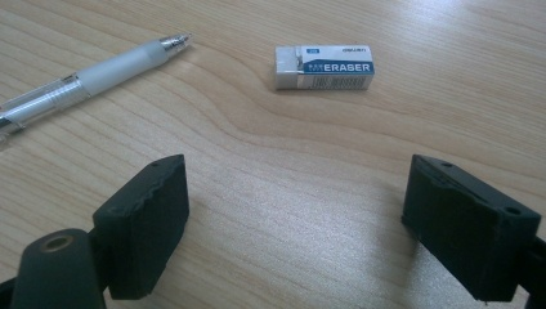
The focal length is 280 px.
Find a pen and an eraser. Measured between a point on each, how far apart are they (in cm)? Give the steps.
Pen: at (93, 80), depth ~ 12.3 cm
Eraser: at (316, 67), depth ~ 12.3 cm
Gap across the image ~ 9.9 cm
Depth gap = 12.3 - 12.3 = 0.0 cm
Distance = sqrt(gap across the image**2 + depth gap**2) = sqrt(9.9**2 + 0.0**2) = 9.9 cm
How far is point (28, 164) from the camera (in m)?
0.113
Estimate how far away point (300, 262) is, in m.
0.098
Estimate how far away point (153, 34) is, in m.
0.149
